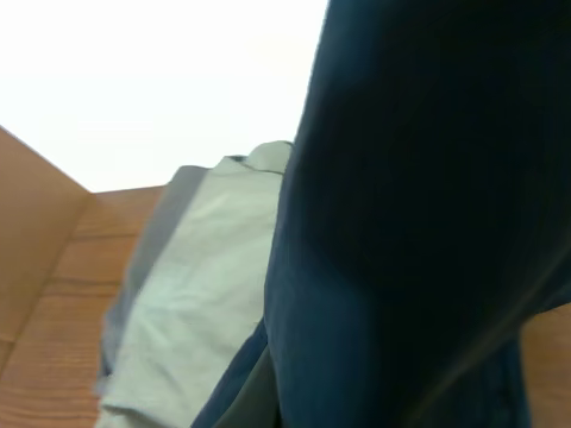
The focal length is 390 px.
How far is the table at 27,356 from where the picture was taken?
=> 0.448 m
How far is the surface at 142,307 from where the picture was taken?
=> 0.351 m
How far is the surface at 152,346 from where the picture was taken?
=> 0.332 m
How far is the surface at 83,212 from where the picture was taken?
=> 0.548 m
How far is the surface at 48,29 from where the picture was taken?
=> 0.325 m
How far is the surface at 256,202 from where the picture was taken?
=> 0.354 m
